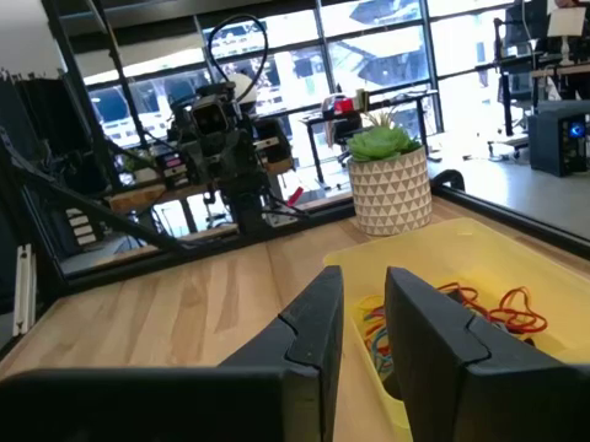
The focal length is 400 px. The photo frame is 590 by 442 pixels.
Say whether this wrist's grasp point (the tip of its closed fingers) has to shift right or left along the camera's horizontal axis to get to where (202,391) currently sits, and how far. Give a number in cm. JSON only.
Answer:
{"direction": "left", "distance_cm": 2.9}

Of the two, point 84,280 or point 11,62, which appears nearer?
point 84,280

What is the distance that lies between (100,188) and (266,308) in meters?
1.75

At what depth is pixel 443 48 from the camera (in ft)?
14.04

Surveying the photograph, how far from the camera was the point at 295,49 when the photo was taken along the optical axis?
4260mm

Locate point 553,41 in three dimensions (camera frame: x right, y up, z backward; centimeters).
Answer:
(210.6, 146.8, -304.7)

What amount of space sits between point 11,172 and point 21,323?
0.787 feet

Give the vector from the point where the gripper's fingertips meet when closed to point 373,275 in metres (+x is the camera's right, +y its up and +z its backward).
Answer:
(0.073, -0.047, -0.366)

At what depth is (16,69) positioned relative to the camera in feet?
10.49

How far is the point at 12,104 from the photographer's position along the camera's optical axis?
9.066 ft

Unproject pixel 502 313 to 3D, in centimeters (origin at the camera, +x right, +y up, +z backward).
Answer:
(20.0, -9.0, -36.9)

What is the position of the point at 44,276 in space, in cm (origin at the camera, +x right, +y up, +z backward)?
(-42.1, -9.5, -72.0)

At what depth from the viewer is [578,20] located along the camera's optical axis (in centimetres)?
271.2

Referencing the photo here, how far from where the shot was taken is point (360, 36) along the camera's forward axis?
424.5cm

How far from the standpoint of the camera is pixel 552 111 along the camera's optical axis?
3.17m

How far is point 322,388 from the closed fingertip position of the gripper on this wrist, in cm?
5.2

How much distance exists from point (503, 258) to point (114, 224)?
0.63 m

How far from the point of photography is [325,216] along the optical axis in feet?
2.55

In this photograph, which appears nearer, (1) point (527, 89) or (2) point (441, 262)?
(2) point (441, 262)

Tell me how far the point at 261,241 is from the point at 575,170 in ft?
11.49

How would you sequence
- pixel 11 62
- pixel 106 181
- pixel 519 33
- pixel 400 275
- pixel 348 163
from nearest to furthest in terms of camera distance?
1. pixel 400 275
2. pixel 348 163
3. pixel 106 181
4. pixel 11 62
5. pixel 519 33

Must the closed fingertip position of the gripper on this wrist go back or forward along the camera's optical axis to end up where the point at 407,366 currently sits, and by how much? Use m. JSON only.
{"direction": "back", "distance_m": 0.023}

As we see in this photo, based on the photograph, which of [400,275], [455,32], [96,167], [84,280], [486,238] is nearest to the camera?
[400,275]

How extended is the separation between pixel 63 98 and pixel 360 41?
2.89 meters

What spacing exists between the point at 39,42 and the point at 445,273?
367.1 centimetres

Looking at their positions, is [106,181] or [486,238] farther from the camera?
[106,181]

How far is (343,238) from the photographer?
0.68 m
